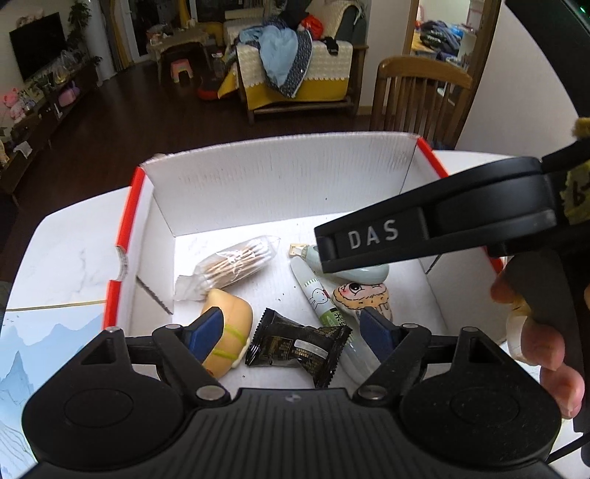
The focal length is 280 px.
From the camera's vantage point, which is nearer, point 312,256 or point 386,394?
point 386,394

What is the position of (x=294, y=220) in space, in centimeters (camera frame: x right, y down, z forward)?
(0.3, -2.9, 31.5)

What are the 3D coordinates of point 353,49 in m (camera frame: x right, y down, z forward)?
(0.389, -1.240, 1.392)

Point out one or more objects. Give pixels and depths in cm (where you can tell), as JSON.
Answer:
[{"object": "yellow soft toy", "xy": [229, 317]}, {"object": "black snack packet", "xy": [298, 348], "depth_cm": 20.3}, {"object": "white tube", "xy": [317, 298], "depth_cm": 24.2}]

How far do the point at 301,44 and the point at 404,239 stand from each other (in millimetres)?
1614

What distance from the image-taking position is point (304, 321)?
24.8cm

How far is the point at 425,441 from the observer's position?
0.040 metres

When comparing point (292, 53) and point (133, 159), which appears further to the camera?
point (133, 159)

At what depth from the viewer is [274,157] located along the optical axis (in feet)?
0.805

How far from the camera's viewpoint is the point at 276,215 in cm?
30.7

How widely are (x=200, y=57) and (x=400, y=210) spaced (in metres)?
3.323

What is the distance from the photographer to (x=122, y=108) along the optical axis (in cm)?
210.8

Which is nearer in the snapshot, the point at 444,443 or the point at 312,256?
the point at 444,443

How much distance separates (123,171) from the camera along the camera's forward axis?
1515 millimetres

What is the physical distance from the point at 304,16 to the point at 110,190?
174.6cm

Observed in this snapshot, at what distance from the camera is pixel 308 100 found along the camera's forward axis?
1.589m

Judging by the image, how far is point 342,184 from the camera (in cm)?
28.5
